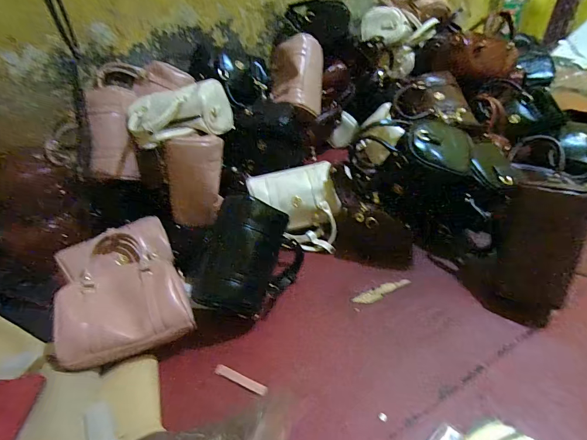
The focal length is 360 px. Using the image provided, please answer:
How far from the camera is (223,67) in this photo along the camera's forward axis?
1.067 m

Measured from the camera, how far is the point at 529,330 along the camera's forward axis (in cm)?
70.4

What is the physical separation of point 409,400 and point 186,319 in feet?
1.341

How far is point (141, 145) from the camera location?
31.34 inches

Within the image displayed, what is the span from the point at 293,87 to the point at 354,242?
50.9 centimetres

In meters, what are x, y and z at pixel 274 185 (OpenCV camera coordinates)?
(-0.048, -0.085, 0.889)

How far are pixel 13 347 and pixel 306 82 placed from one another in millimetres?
1031

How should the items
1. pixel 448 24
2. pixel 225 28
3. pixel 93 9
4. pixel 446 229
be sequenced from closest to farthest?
pixel 446 229, pixel 93 9, pixel 225 28, pixel 448 24

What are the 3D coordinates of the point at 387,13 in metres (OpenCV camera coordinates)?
(0.324, -0.718, 1.251)

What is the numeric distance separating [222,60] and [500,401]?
3.513 ft

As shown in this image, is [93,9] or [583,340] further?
[93,9]

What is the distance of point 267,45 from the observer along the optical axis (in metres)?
1.265

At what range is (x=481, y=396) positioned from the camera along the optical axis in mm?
601

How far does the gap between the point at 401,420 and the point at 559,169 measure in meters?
0.708

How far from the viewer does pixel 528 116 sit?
1148 mm

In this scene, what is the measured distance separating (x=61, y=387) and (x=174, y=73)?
0.840 meters

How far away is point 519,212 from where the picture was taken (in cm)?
75.5

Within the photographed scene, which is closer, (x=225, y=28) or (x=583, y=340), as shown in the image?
(x=583, y=340)

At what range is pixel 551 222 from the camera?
728 millimetres

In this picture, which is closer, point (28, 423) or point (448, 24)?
point (28, 423)

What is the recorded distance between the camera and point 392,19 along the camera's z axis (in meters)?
1.255

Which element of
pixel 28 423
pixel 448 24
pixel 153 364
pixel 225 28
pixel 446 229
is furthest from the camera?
pixel 448 24

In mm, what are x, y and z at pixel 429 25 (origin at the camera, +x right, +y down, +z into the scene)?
(491, -707, 1311)
